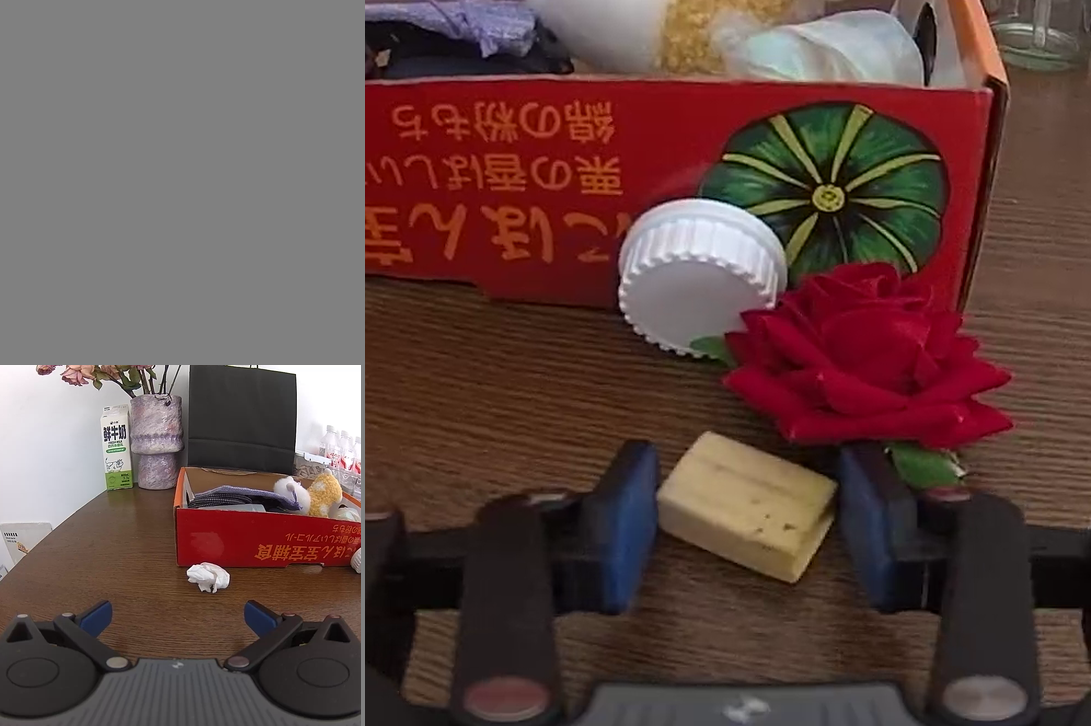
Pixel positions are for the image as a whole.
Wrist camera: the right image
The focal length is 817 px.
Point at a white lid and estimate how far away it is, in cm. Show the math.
Pixel: (697, 268)
Opposite edges: (626, 321), (759, 219)
Size in the image = √((759 - 626)² + (321 - 219)²) = 168 px
True size ≈ 4.1 cm
Distance = focal length × true size / size in the image = 817 × 4.1 / 168 = 19.9 cm
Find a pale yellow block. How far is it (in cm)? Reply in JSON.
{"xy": [746, 499], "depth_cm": 14.2}
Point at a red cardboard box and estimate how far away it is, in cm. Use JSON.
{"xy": [416, 200], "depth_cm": 20.6}
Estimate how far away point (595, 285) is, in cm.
21.7
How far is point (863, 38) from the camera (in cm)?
23.7
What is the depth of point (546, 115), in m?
0.185
